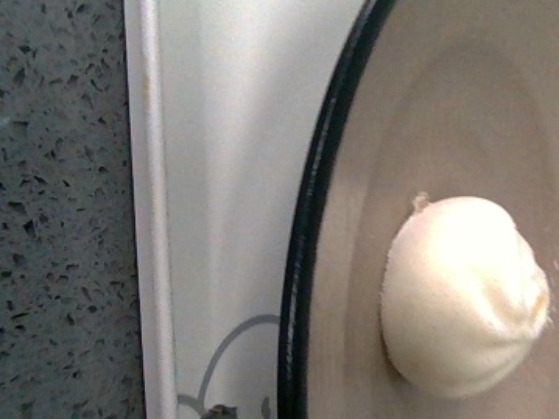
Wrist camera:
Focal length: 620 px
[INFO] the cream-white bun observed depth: 161 millimetres.
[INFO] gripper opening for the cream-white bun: 47 millimetres.
